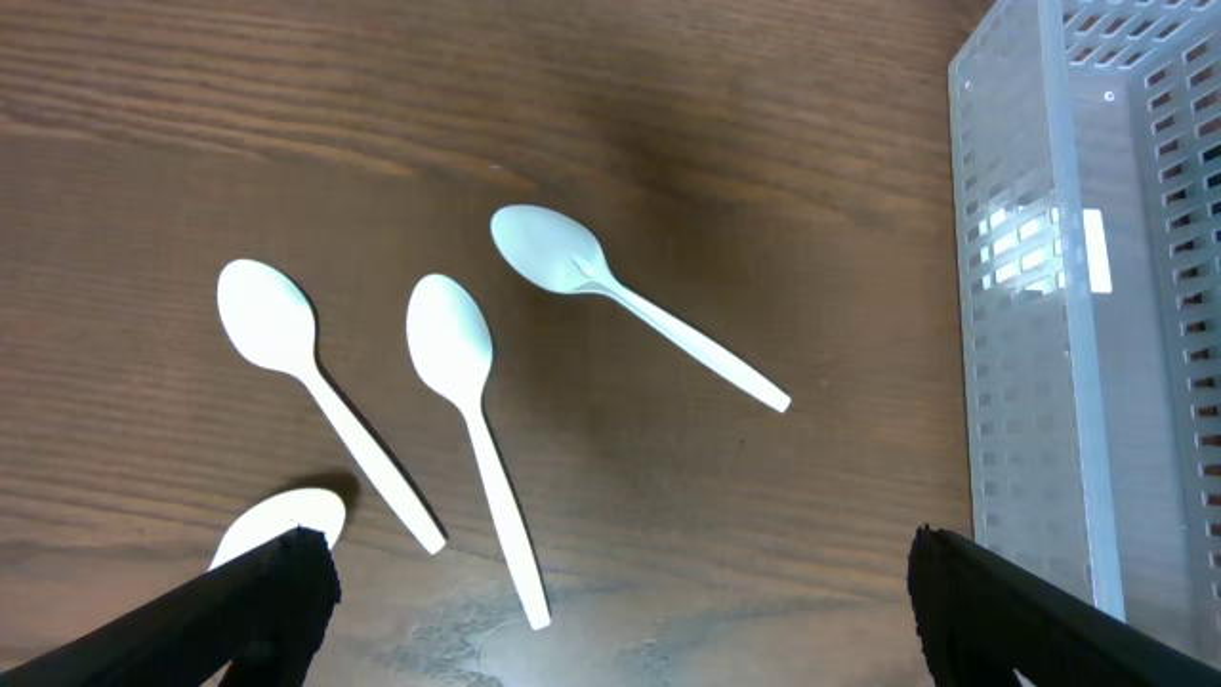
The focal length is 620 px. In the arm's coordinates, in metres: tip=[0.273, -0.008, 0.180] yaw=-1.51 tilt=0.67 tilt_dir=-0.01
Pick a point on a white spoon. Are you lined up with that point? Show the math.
White spoon: at (447, 327)
Going straight down, the gripper lands at: (585, 507)
Offset right in the picture ≈ -0.066 m
Offset up in the picture ≈ 0.082 m
Picture right, in the arm's axes = (cos(yaw), sin(yaw)) = (cos(-1.51), sin(-1.51)) = (0.061, -0.998)
Picture up, in the arm's axes = (-sin(yaw), cos(yaw)) = (0.998, 0.061)
Move = offset right · picture right + offset up · picture up = -0.066 · (0.061, -0.998) + 0.082 · (0.998, 0.061) = (0.078, 0.071) m
New position = tip + move = (0.273, -0.008) + (0.078, 0.071) = (0.351, 0.063) m
Distance to move = √(0.078² + 0.071²) = 0.105 m
Lined up (within 0.02 m)? 0.105 ≥ 0.02, so no
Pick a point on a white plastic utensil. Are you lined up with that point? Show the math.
White plastic utensil: at (308, 508)
Going straight down, the gripper lands at: (585, 507)
Offset right in the picture ≈ -0.120 m
Offset up in the picture ≈ -0.001 m
Picture right, in the arm's axes = (cos(yaw), sin(yaw)) = (cos(-1.51), sin(-1.51)) = (0.061, -0.998)
Picture up, in the arm's axes = (-sin(yaw), cos(yaw)) = (0.998, 0.061)
Move = offset right · picture right + offset up · picture up = -0.120 · (0.061, -0.998) + (-0.001) · (0.998, 0.061) = (-0.008, 0.120) m
New position = tip + move = (0.273, -0.008) + (-0.008, 0.120) = (0.265, 0.112) m
Distance to move = √((-0.008)² + 0.120²) = 0.120 m
Lined up (within 0.02 m)? 0.120 ≥ 0.02, so no
